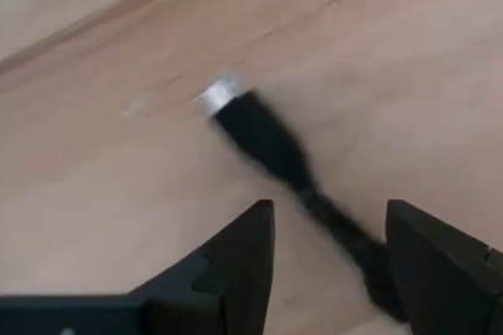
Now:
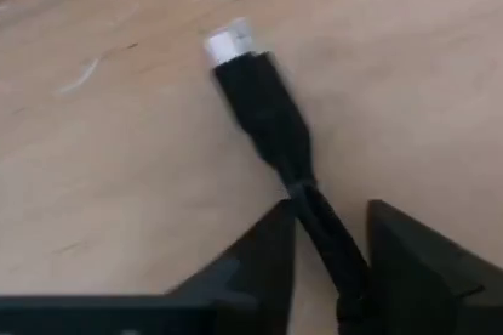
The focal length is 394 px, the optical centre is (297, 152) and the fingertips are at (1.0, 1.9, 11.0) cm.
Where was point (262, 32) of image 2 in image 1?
[283, 65]
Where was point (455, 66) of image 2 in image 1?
[453, 87]
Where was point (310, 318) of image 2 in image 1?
[340, 295]
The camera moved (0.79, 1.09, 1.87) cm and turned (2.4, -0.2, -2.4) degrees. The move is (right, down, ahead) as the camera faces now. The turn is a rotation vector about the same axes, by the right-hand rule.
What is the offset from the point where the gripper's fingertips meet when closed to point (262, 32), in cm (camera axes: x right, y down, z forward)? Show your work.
Match in image 1: (283, 65)
Lens distortion: small
Without the rotation = (283, 65) rotated by (-2.4, 0.2, 2.4) degrees = (288, 82)
Parallax in y = 82 − 32 = 50 px
Pixels from centre = 82 − 152 = -70 px
Depth = (focal length × move down − pixels from centre × move ahead) ÷ parallax = (394 × 1.09 − (-70) × 1.87) ÷ 50 = (429.46 − (-130.9)) ÷ 50 = 560.36 ÷ 50 = 11.2 cm
Right of the camera = (x − centre x) × depth ÷ focal length = (262 − 297) × 11.2 ÷ 394 = -1.0 cm
Down from the camera = (y − centre y) × depth ÷ focal length = (32 − 152) × 11.2 ÷ 394 = -3.4 cm
Offset = (right, down, depth) − fingertips = (-1.0, -3.4, 11.2) − (1.0, 1.9, 11.0) = (-2.0, -5.3, 0.2) cm
Between the fingers? no
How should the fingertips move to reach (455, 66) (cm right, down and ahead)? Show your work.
Match in image 1: (453, 87)
Lens distortion: small
Without the rotation = (453, 87) rotated by (-2.4, 0.2, 2.4) degrees = (456, 110)
Parallax in y = 110 − 66 = 44 px
Pixels from centre = 110 − 152 = -42 px
Depth = (focal length × move down − pixels from centre × move ahead) ÷ parallax = (394 × 1.09 − (-42) × 1.87) ÷ 44 = (429.46 − (-78.54)) ÷ 44 = 508 ÷ 44 = 11.5 cm
Right of the camera = (x − centre x) × depth ÷ focal length = (455 − 297) × 11.5 ÷ 394 = 4.6 cm
Down from the camera = (y − centre y) × depth ÷ focal length = (66 − 152) × 11.5 ÷ 394 = -2.5 cm
Offset = (right, down, depth) − fingertips = (4.6, -2.5, 11.5) − (1.0, 1.9, 11.0) = (3.6, -4.4, 0.5) cm
Between the fingers? no
